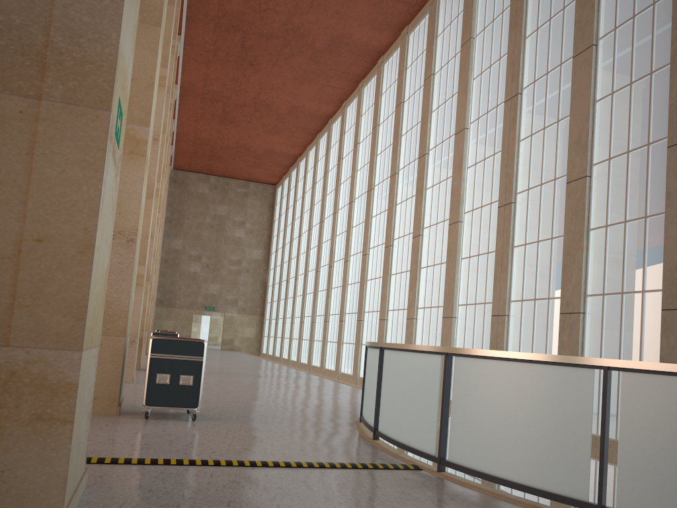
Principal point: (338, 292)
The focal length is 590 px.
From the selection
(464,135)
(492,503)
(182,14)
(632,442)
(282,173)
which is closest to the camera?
(632,442)

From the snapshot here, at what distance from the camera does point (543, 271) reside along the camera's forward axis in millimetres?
16459

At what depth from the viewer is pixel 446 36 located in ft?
79.9

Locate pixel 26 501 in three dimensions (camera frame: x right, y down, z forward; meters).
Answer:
(-2.50, 1.67, 4.69)

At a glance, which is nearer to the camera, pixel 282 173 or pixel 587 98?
pixel 587 98

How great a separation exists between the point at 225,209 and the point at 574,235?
47815mm

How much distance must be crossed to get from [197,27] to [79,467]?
29.6 metres

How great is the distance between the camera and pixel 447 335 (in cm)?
2125

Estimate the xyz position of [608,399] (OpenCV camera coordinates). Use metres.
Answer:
(2.92, 1.16, 6.32)

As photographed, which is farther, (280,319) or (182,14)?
(280,319)

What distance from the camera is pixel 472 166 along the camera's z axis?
21.0 m

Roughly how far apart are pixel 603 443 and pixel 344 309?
27.4 m

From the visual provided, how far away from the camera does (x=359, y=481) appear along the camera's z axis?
24.1ft

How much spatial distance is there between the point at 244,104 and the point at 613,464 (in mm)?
34092

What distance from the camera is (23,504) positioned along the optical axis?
468 cm

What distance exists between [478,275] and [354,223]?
49.2 feet

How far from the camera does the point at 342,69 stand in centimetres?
3374

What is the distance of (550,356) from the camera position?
6806 mm

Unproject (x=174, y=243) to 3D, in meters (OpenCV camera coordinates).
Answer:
(-16.13, -4.84, 57.43)

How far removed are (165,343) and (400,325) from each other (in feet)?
52.5

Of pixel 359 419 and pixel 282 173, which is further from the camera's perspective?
pixel 282 173

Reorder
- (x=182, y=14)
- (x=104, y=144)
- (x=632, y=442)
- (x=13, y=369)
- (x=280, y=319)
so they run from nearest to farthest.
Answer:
(x=13, y=369) → (x=104, y=144) → (x=632, y=442) → (x=182, y=14) → (x=280, y=319)

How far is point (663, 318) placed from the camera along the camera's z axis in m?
12.2
